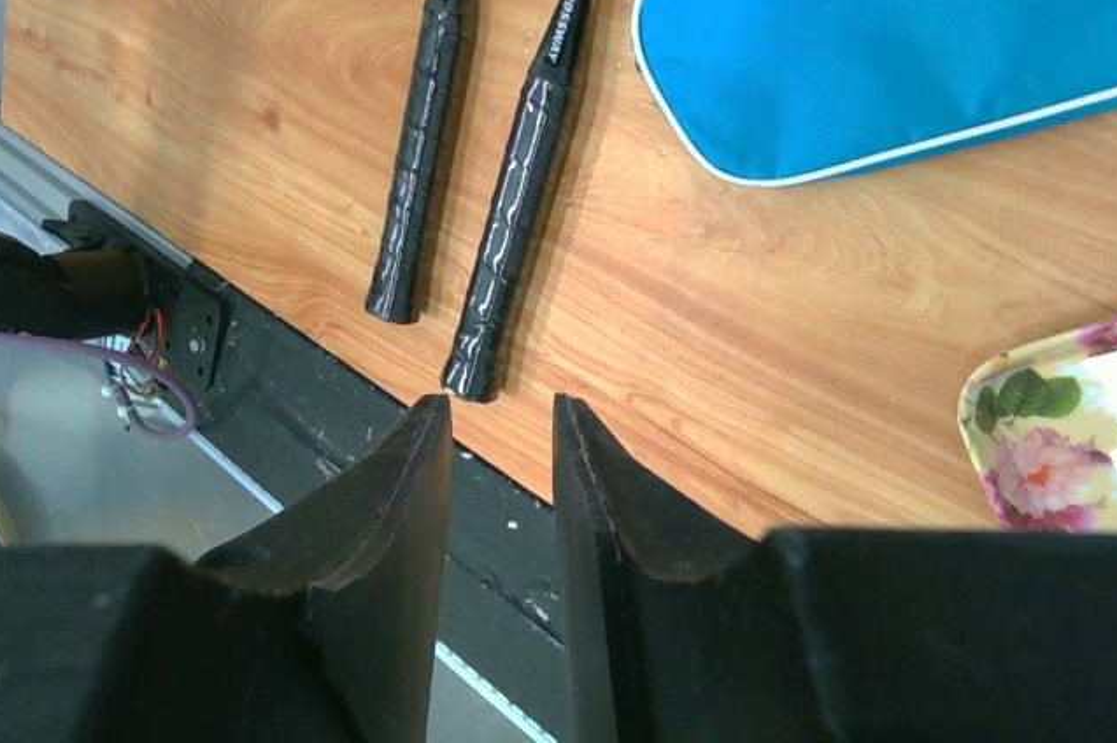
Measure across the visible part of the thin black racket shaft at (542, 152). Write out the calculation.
Actual size ≈ 2.5 cm
Edges: (508, 143), (562, 158)
Apparent size = sqrt((562 - 508)^2 + (158 - 143)^2) = 56 px
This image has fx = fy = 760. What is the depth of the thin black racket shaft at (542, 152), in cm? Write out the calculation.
Distance = focal length * actual size / apparent size = 760 * 2.5 / 56 = 33.9 cm
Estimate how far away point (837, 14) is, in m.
0.258
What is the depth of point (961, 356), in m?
0.271
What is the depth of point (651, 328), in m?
0.338
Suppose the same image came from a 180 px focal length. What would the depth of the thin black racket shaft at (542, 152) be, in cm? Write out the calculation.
Distance = focal length * actual size / apparent size = 180 * 2.5 / 56 = 8.0 cm
